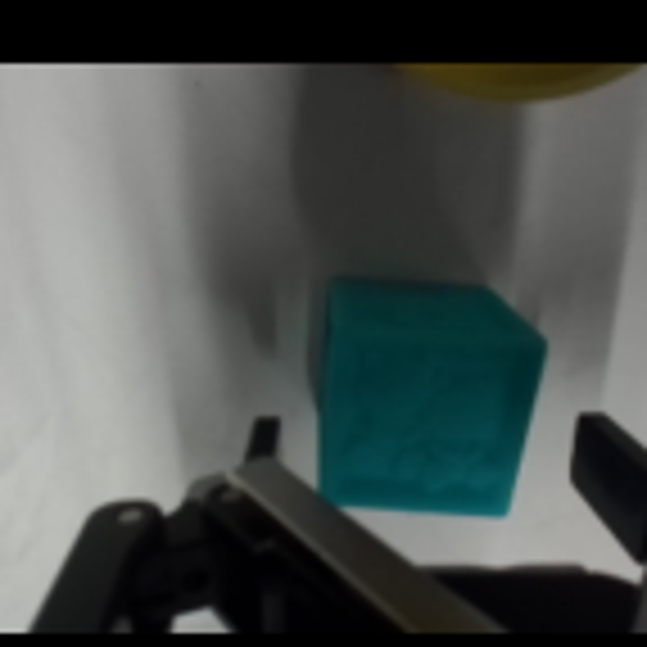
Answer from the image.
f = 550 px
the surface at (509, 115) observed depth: 17cm
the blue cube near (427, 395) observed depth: 15cm
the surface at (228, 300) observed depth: 19cm
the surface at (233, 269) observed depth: 18cm
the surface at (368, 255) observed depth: 18cm
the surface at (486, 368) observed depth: 14cm
